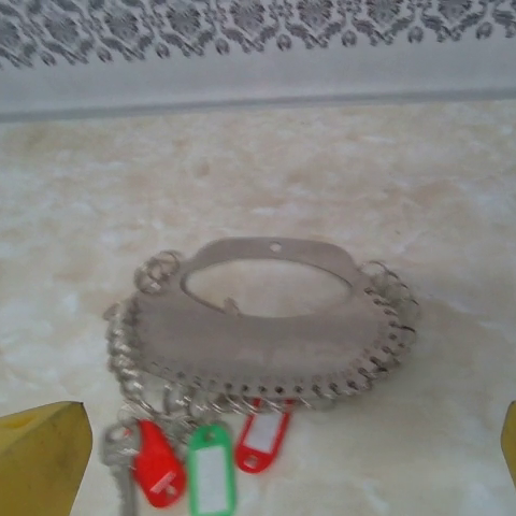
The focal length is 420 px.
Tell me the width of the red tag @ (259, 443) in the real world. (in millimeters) 21 millimeters.
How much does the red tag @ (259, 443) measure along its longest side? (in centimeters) 3.1 centimeters.
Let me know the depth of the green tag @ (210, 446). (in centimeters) 22.4 centimeters.
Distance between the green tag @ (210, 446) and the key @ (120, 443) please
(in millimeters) 51 millimeters.
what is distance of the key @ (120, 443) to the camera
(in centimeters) 23.1 centimeters.
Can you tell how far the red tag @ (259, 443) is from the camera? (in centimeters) 22.3 centimeters.
